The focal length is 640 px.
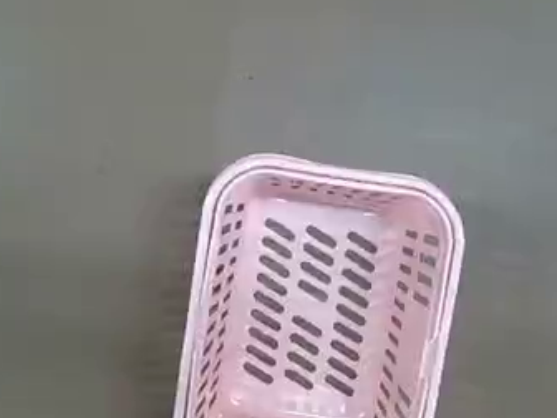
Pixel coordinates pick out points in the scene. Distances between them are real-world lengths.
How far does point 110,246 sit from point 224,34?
0.236 m

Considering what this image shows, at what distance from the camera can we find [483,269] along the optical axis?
633 mm

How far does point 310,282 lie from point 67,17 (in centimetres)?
34.9

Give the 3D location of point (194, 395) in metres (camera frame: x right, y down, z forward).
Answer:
(-0.066, 0.147, 0.500)

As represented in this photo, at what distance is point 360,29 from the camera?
24.68 inches

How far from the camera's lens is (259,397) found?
0.642m

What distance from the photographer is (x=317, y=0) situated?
0.627m

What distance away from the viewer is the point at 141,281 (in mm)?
640

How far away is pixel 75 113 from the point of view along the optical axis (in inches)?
25.02

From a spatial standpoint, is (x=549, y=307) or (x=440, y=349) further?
(x=549, y=307)

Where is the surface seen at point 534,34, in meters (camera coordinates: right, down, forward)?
(0.249, -0.169, 0.623)

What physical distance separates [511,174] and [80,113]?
0.427 meters

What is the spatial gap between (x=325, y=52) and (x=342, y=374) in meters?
0.318

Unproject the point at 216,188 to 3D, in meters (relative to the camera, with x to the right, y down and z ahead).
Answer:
(-0.046, -0.015, 0.482)

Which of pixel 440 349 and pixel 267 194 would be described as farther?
pixel 267 194

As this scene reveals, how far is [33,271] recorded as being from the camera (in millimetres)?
642

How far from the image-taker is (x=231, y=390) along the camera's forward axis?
64.0 centimetres

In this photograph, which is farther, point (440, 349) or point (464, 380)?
point (464, 380)

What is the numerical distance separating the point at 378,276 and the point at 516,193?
0.521 feet

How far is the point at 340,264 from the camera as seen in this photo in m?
0.633

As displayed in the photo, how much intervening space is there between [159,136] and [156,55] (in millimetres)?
78
